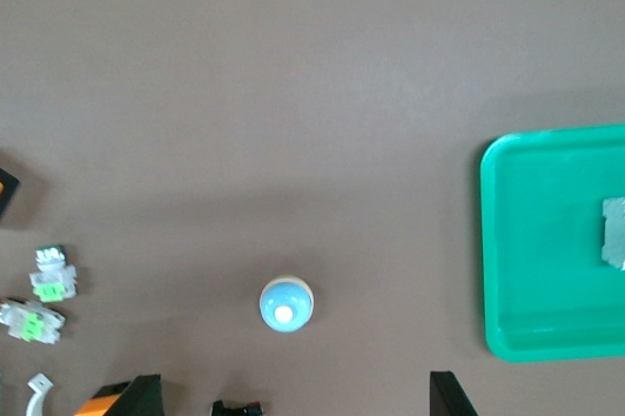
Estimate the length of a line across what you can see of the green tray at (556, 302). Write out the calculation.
Actual size ≈ 26.4 cm
Edge pixels: (588, 128), (596, 356)
Apparent size = sqrt((596 - 588)^2 + (356 - 128)^2) = 228 px
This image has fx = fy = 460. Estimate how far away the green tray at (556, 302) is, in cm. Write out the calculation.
Depth = focal length * actual size / apparent size = 460 * 26.4 / 228 = 53.3 cm
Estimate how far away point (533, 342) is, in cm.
53.6
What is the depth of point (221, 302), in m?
0.553
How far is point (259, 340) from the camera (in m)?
0.560
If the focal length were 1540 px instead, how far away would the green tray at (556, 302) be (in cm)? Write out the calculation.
Depth = focal length * actual size / apparent size = 1540 * 26.4 / 228 = 178.3 cm
